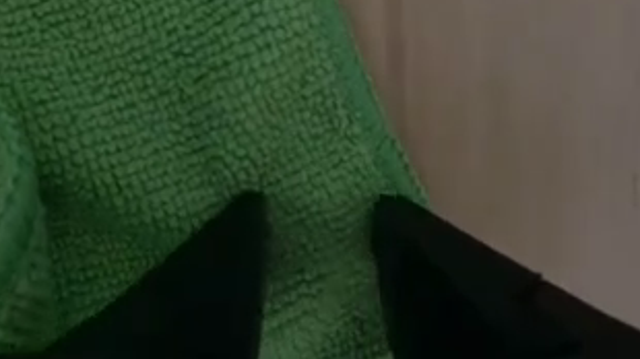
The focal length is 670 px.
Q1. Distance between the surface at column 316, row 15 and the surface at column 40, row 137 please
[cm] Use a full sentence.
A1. A straight line from the surface at column 316, row 15 to the surface at column 40, row 137 would be 4.5 cm long.

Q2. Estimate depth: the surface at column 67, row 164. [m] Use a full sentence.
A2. From the viewpoint of this photo, the surface at column 67, row 164 is 0.096 m away.

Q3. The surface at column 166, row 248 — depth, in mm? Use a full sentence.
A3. Along the camera's viewing axis, the surface at column 166, row 248 is 106 mm out.

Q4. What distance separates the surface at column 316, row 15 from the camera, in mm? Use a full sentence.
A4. Relative to the camera, the surface at column 316, row 15 sits at a depth of 99 mm.

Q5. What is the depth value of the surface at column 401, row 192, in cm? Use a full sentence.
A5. The camera sees the surface at column 401, row 192 at a depth of 11.0 cm.

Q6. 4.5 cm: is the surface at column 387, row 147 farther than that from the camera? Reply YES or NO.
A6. YES

